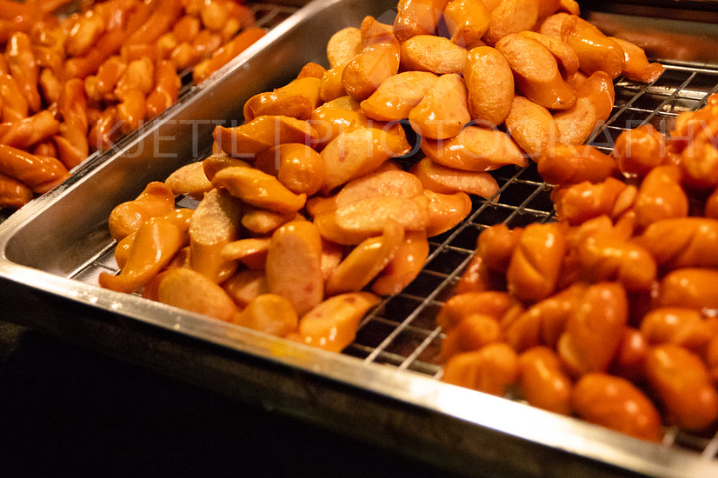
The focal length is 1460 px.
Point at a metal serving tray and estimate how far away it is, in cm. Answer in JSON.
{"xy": [409, 317], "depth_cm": 59.8}
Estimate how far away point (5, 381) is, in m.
0.66
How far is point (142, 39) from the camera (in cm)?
82.1
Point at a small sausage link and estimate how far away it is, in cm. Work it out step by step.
Location: (683, 387)
Edge pixels: (654, 346), (709, 426)
Apparent size = √((709 - 654)² + (426 - 346)²) = 97 px
True size ≈ 3.4 cm
Distance from the camera = focal length × true size / apparent size = 1460 × 3.4 / 97 = 51.2 cm
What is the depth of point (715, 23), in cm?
71.3
